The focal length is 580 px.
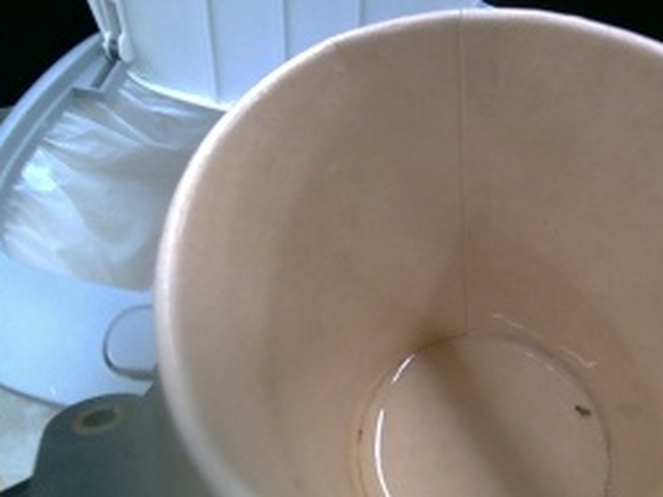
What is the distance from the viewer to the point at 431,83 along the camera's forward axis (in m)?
0.11

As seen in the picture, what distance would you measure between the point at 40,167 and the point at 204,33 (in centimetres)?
8.8

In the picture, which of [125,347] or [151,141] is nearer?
[125,347]

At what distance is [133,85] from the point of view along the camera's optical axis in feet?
0.92

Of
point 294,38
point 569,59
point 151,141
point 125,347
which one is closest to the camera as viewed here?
point 569,59

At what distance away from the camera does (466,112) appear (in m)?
0.11

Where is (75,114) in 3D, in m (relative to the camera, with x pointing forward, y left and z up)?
(0.262, 0.106, 0.056)

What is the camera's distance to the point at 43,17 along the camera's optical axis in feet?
4.34

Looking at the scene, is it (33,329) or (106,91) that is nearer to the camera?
(33,329)

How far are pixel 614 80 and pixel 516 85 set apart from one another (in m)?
0.02

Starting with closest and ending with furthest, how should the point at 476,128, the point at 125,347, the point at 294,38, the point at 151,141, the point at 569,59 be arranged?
the point at 569,59 → the point at 476,128 → the point at 125,347 → the point at 294,38 → the point at 151,141

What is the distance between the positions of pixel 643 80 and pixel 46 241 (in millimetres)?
224

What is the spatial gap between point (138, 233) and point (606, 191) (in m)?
0.26

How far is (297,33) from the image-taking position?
0.26m

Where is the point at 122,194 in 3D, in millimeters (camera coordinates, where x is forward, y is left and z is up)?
(301, 101, 26)

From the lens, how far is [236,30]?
0.26 meters

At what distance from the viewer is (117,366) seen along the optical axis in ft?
0.55

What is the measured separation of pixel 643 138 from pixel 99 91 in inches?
9.06

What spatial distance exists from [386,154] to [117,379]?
0.337 feet

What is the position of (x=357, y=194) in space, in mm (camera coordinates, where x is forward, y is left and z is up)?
(119, -6, 11)

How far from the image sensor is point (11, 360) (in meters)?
0.17

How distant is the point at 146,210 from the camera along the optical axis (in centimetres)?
32.4

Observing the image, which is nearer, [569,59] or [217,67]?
[569,59]
